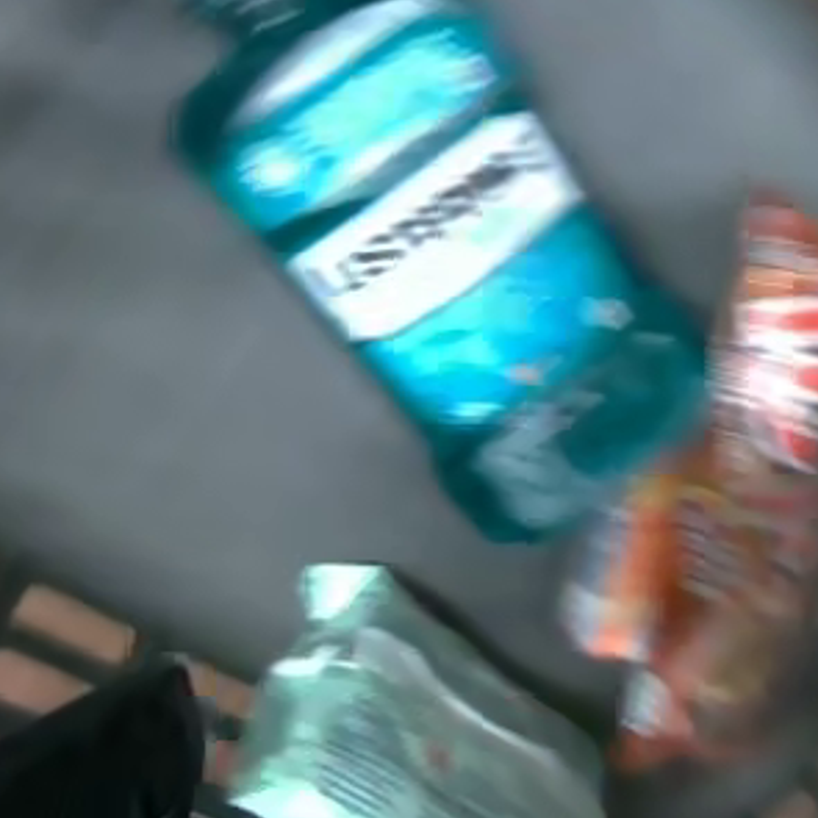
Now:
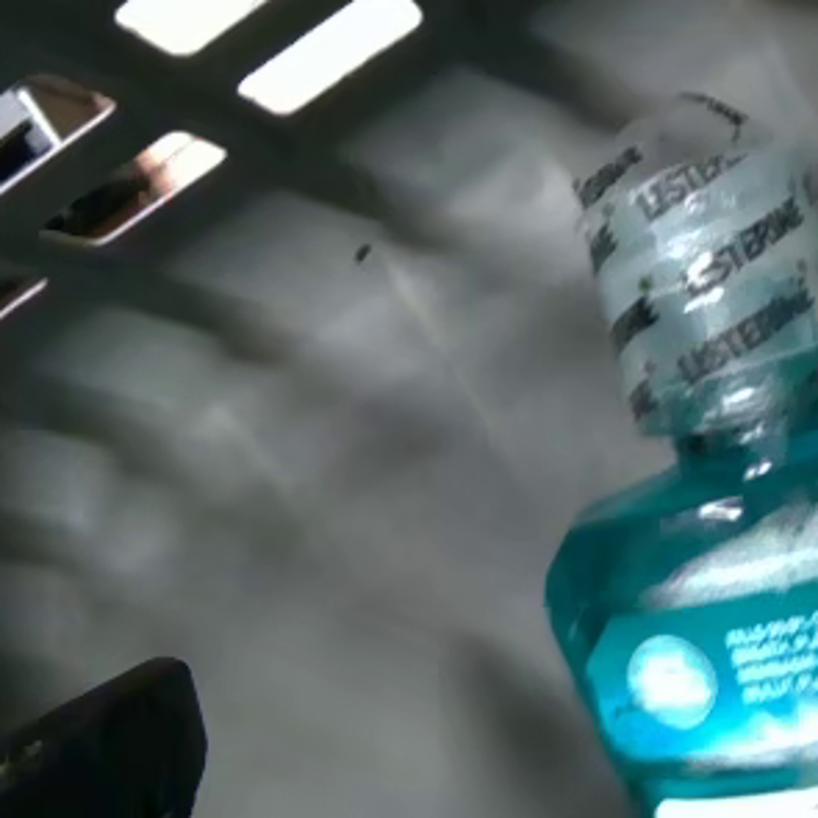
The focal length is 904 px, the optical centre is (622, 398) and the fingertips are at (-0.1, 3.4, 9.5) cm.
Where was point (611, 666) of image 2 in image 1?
[231, 175]
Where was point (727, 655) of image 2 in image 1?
[298, 137]
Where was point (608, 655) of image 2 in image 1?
[226, 168]
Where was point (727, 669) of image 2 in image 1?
[303, 146]
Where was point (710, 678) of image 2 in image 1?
[296, 157]
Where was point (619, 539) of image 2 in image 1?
[207, 90]
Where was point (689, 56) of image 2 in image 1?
out of view
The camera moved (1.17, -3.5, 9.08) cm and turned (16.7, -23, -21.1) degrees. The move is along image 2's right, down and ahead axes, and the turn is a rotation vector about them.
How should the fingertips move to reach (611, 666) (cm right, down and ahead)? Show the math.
Match in image 1: (231, 175)
Lens distortion: small
Corrected for the turn = (231, 175) rotated by (-16.7, 23, 21.1) degrees = (665, 398)
Parallax in y = 398 − 666 = -268 px
Pixels from centre = 398 − 398 = 0 px
Depth = (focal length × move down − pixels from centre × move ahead) / parallax = (904 × (-3.5) − 0 × 9.08) / (-268) = (-3164 − 0) / (-268) = -3164 / (-268) = 11.8 cm
Right of the camera = (x − centre x) × depth / focal length = (611 − 622) × 11.8 / 904 = -0.1 cm
Down from the camera = (y − centre y) × depth / focal length = (666 − 398) × 11.8 / 904 = 3.5 cm
Offset = (right, down, depth) − fingertips = (-0.1, 3.5, 11.8) − (-0.1, 3.4, 9.5) = (0.0, 0.1, 2.3) cm
Would closing now pinch that exact spot? no
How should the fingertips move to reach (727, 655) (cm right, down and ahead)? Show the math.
Match in image 1: (298, 137)
Lens distortion: small
Corrected for the turn = (298, 137) rotated by (-16.7, 23, 21.1) degrees = (732, 384)
Parallax in y = 384 − 655 = -271 px
Pixels from centre = 384 − 398 = -14 px
Depth = (focal length × move down − pixels from centre × move ahead) / parallax = (904 × (-3.5) − (-14) × 9.08) / (-271) = (-3164 − (-127.12)) / (-271) = -3036.88 / (-271) = 11.2 cm
Right of the camera = (x − centre x) × depth / focal length = (727 − 622) × 11.2 / 904 = 1.3 cm
Down from the camera = (y − centre y) × depth / focal length = (655 − 398) × 11.2 / 904 = 3.2 cm
Offset = (right, down, depth) − fingertips = (1.3, 3.2, 11.2) − (-0.1, 3.4, 9.5) = (1.4, -0.2, 1.7) cm
Would closing now pinch that exact spot? no
